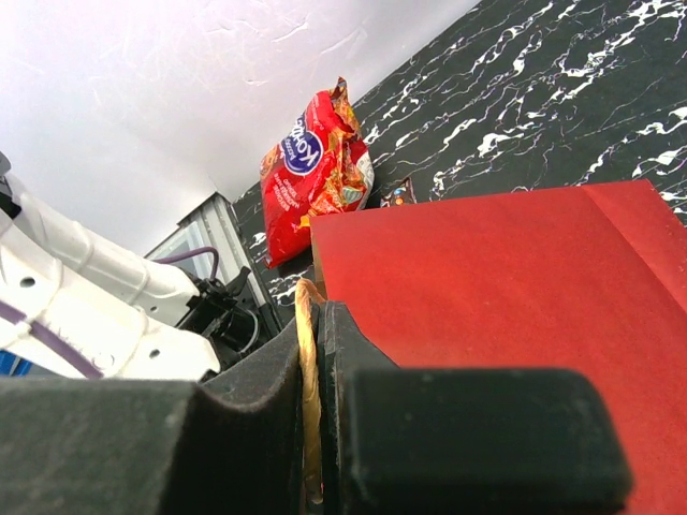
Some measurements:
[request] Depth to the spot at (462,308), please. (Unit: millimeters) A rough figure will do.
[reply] 230
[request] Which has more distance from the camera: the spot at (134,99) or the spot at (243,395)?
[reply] spot at (134,99)
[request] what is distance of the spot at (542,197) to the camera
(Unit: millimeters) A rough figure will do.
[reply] 303
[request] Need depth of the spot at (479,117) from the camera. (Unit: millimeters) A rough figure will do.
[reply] 567
